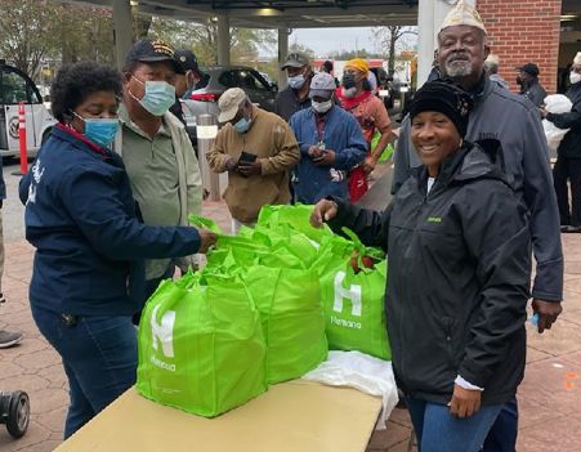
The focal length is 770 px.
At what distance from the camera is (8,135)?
14.1 metres

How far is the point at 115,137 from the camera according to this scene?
3.15 meters

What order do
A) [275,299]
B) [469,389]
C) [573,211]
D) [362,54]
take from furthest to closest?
[362,54] → [573,211] → [275,299] → [469,389]

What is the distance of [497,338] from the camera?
85.7 inches

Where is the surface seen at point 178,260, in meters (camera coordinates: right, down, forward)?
(-0.55, 0.17, 3.79)

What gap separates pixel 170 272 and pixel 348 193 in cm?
265

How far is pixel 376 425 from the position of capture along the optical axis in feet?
8.75

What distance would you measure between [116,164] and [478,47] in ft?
5.02

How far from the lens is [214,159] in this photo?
5290mm

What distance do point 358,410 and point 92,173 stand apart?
1243mm

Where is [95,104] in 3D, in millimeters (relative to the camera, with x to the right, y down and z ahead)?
(-759, -472, 2999)

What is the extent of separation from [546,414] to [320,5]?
22.5 m

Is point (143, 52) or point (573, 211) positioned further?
point (573, 211)

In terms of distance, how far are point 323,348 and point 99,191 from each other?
1026 mm

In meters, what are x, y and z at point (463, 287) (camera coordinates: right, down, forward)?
(0.51, 0.18, 2.25)

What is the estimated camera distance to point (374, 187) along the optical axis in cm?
1015

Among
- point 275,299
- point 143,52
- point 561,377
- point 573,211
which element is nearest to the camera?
point 275,299

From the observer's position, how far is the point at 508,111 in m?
3.03

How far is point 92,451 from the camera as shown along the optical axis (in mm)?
2342

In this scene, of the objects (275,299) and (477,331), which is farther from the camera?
(275,299)

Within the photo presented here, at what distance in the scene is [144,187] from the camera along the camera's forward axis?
3349 millimetres

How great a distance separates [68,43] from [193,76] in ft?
89.9

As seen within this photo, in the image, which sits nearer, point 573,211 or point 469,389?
point 469,389
